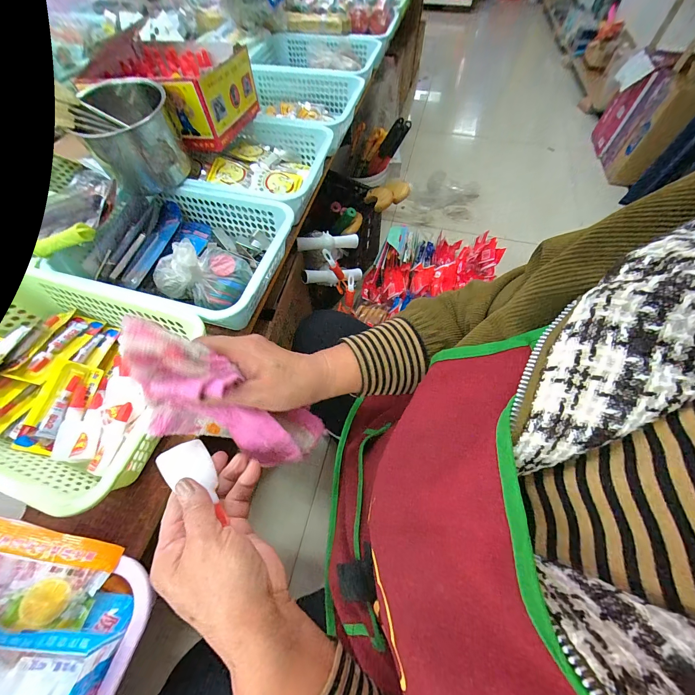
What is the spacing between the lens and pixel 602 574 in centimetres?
13.0

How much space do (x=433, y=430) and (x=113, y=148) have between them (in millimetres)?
641

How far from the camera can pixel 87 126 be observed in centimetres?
49.4

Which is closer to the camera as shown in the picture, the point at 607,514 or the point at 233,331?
the point at 607,514

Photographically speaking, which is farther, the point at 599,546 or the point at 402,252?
the point at 402,252

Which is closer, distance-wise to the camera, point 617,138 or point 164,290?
point 164,290

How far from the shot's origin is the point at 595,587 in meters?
0.122

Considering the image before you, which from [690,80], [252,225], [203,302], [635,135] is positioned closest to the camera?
[203,302]

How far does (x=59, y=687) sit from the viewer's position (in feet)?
0.773

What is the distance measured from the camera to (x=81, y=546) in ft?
0.913

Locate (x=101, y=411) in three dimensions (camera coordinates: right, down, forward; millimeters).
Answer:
(-318, 84, 394)

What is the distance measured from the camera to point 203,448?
0.288 m

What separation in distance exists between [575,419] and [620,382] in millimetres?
26

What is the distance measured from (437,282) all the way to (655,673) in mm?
723

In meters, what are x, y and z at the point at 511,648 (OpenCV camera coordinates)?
(0.068, 0.126, 0.126)

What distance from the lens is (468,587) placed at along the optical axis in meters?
0.145

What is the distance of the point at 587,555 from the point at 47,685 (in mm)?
391

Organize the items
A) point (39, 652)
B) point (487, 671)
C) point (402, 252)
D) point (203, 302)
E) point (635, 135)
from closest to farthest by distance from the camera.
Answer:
point (487, 671) < point (39, 652) < point (203, 302) < point (402, 252) < point (635, 135)

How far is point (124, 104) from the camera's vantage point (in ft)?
1.685

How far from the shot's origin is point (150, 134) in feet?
1.599

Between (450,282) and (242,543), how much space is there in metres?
0.702

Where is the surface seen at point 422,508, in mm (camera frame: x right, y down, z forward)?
(46, 99, 185)

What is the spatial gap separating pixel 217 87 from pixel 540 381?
0.717 meters
